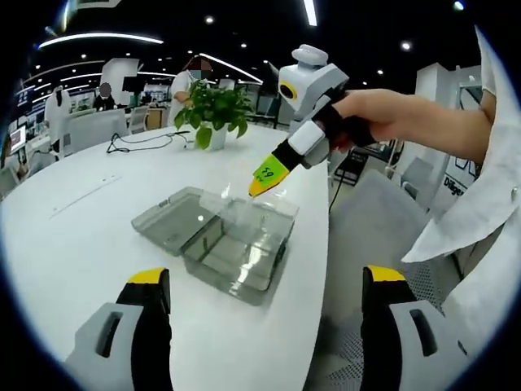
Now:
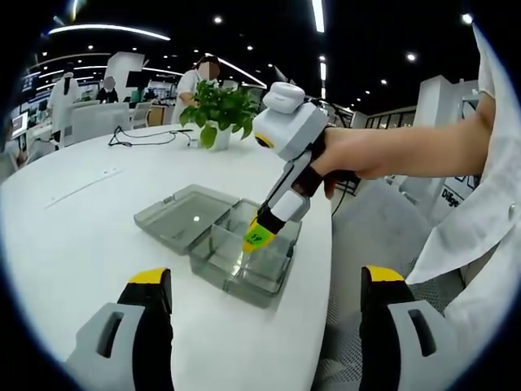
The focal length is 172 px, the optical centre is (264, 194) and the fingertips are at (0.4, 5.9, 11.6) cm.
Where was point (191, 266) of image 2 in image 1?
[186, 267]
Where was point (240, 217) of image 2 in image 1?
[233, 216]
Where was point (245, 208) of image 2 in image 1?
[238, 207]
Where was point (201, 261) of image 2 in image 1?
[195, 261]
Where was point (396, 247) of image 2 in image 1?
[393, 237]
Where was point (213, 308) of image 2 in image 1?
[209, 307]
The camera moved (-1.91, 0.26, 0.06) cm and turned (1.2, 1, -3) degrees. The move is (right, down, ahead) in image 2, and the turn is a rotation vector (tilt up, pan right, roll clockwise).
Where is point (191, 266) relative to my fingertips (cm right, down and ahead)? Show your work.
In image 1: (186, 267)
Lens distortion: too large to triangulate
Estimated depth ~ 19.5 cm
Right of the camera ~ -9.4 cm
Down from the camera ~ 9.4 cm
Offset = (right, down, depth) - fingertips = (-9.4, 9.4, 19.5) - (0.4, 5.9, 11.6) = (-9.8, 3.5, 7.9) cm
Between the fingers? no
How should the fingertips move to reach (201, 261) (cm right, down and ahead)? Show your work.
In image 1: (195, 261)
Lens distortion: too large to triangulate
Estimated depth ~ 17.6 cm
Right of the camera ~ -7.1 cm
Down from the camera ~ 7.5 cm
Offset = (right, down, depth) - fingertips = (-7.1, 7.5, 17.6) - (0.4, 5.9, 11.6) = (-7.5, 1.6, 6.0) cm
Between the fingers? no
